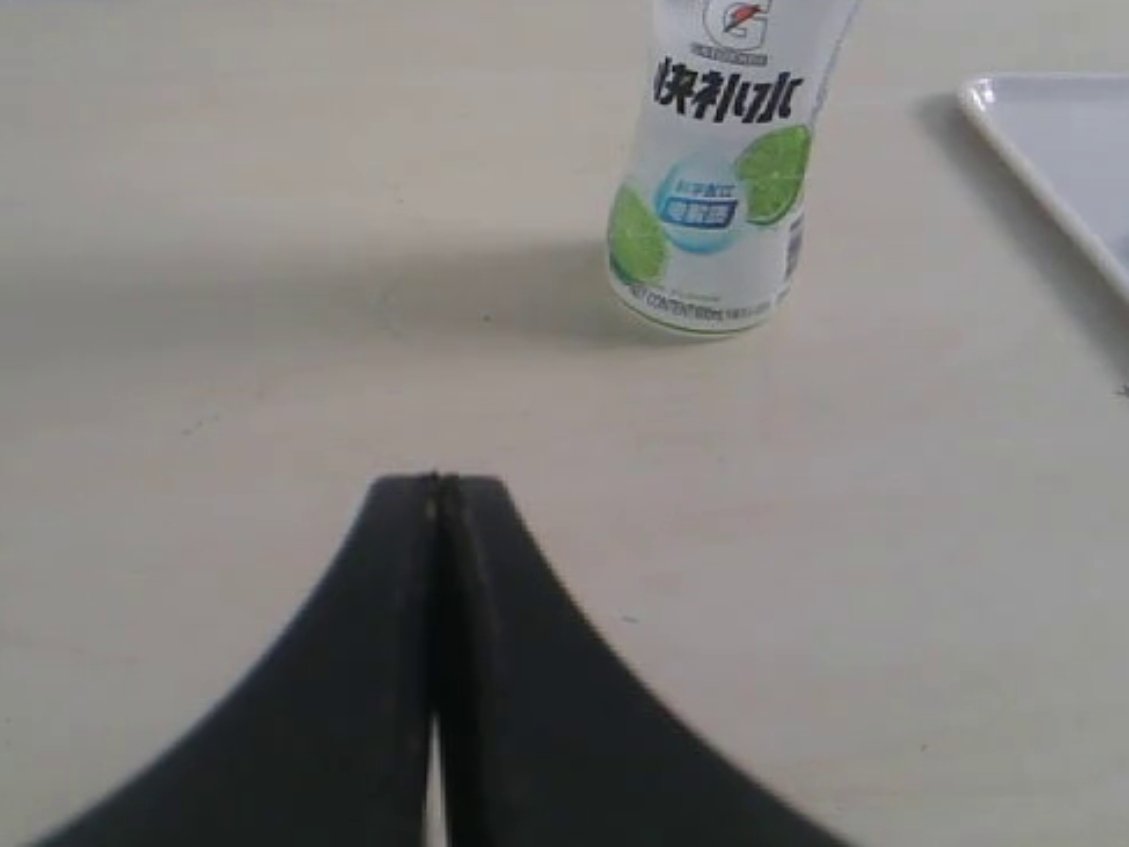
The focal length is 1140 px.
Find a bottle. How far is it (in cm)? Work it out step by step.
Location: (733, 145)
Opposite edges: (654, 20), (834, 53)
Size in pixels = √((834 − 654)² + (53 − 20)²) = 183 px
True size ≈ 5.6 cm
Distance = focal length × true size / size in pixels = 1140 × 5.6 / 183 = 34.9 cm
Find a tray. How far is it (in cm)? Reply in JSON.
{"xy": [1093, 168], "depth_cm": 51.5}
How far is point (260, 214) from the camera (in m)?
0.469
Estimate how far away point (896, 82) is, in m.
0.579
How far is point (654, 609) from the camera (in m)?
0.316
